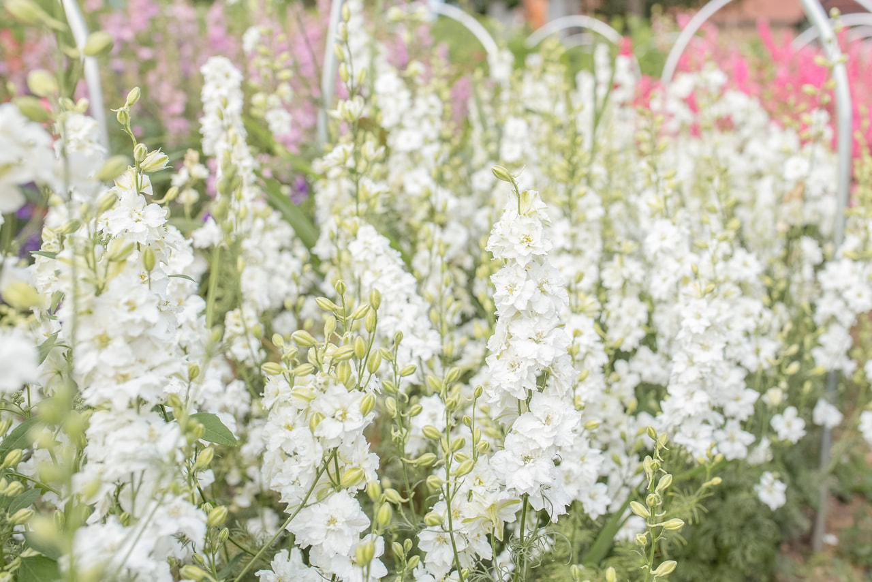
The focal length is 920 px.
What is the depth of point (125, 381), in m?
0.452
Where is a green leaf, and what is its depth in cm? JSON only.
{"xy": [291, 213], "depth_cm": 91.4}
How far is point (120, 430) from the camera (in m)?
0.441
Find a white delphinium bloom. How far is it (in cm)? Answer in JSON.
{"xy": [530, 358], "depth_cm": 51.9}
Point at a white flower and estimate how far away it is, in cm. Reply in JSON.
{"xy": [330, 523], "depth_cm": 51.2}
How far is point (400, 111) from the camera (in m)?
0.987
